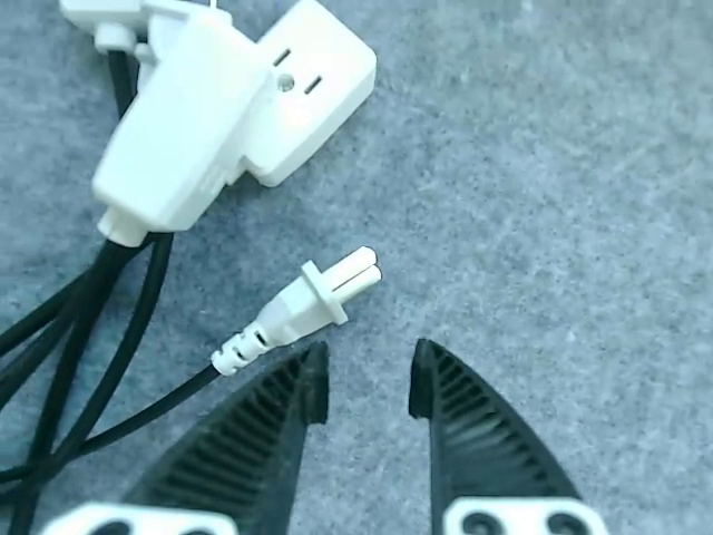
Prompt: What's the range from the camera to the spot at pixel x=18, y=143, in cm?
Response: 15.2cm, roughly.

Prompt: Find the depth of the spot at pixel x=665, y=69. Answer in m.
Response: The spot at pixel x=665, y=69 sits about 0.167m away.

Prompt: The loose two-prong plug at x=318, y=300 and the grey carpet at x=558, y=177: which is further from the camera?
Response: The grey carpet, it's more distant.

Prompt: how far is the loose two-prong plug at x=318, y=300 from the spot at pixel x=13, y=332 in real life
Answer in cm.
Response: My estimate is 8.7cm.

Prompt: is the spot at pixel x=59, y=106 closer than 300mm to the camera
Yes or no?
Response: yes

